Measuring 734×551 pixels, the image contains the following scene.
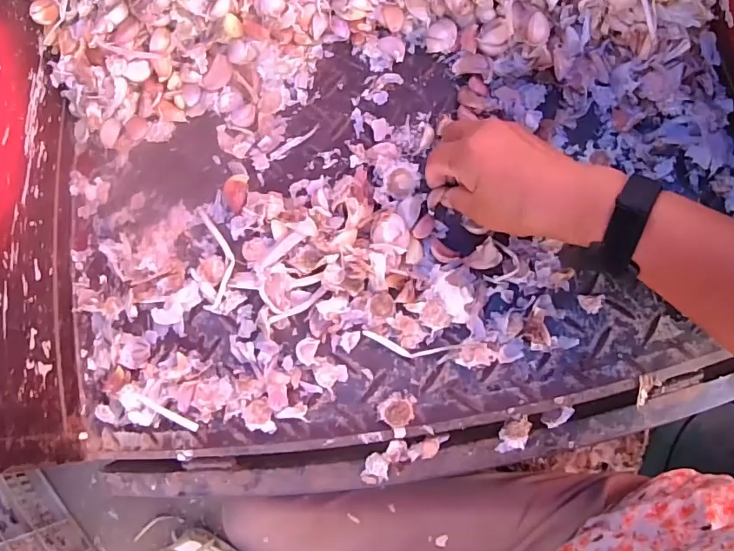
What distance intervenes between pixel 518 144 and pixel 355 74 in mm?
178

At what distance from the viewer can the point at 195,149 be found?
1.460 ft

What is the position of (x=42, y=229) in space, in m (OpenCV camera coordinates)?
(-0.280, -0.033, 0.401)

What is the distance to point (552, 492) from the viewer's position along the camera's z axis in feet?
1.360

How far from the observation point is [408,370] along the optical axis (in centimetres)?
38.4

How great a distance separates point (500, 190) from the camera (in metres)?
0.327

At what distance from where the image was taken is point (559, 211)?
31.0cm

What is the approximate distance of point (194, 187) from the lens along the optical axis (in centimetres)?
43.8

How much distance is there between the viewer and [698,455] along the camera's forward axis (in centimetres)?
56.1

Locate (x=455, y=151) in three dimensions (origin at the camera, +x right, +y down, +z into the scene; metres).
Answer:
(0.058, -0.081, 0.344)

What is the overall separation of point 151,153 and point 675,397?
1.613 ft

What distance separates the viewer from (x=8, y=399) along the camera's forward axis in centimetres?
32.3

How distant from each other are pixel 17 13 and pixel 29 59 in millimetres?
47

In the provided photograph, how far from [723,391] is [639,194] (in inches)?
7.98

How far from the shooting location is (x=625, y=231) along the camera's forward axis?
0.937 feet

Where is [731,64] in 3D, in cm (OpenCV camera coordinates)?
(30.7, -16.8, 34.6)
